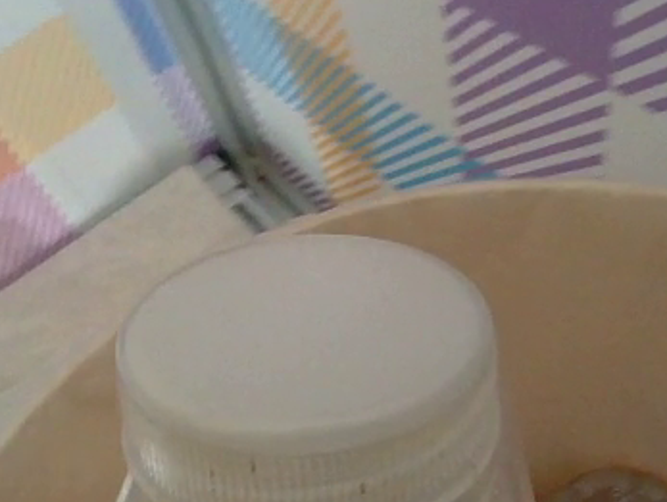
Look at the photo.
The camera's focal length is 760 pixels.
How much is the distance from the point at (116, 277) to the point at (243, 376)?
A) 55.3 cm
B) 104.9 cm
=> A
How much is the distance from the point at (172, 118) to the point at (581, 429)?
A) 34.6 cm
B) 70.3 cm
C) 24.3 cm
D) 49.3 cm
=> D
How much is the distance from the point at (381, 452) to the point at (452, 349)?
A) 8.5 cm
B) 4.6 cm
C) 2.5 cm
D) 1.3 cm
=> D
How far does the camera sit from the point at (452, 349)?
A) 7.6 cm
B) 3.2 cm
C) 4.9 cm
=> A
Distance from camera to the point at (581, 429): does it exceed 14 cm?
A) No
B) Yes
=> B
What is the depth value of the point at (381, 452)?
A) 6.9 cm
B) 10.1 cm
C) 3.2 cm
D) 4.7 cm
=> A
what depth is the point at (243, 376) at
A) 3.5 cm
B) 7.5 cm
C) 15.9 cm
=> B
distance from camera to the point at (339, 472)?
A) 0.7 cm
B) 6.8 cm
C) 3.1 cm
D) 1.4 cm
=> B
